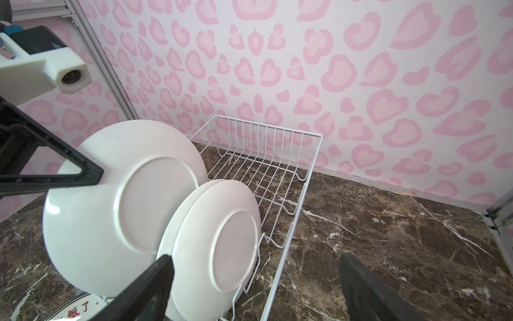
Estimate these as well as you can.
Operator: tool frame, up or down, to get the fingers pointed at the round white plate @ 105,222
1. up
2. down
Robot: 2
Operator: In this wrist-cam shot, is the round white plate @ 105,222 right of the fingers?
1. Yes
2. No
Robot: 2
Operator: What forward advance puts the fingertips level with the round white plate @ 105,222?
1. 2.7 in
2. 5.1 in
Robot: 1
